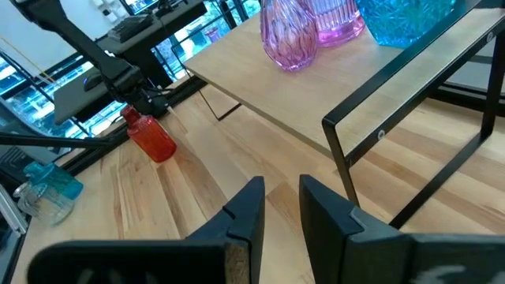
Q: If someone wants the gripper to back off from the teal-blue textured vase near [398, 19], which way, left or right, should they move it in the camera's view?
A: left
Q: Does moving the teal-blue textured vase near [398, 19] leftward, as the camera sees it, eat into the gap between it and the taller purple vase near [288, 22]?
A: yes
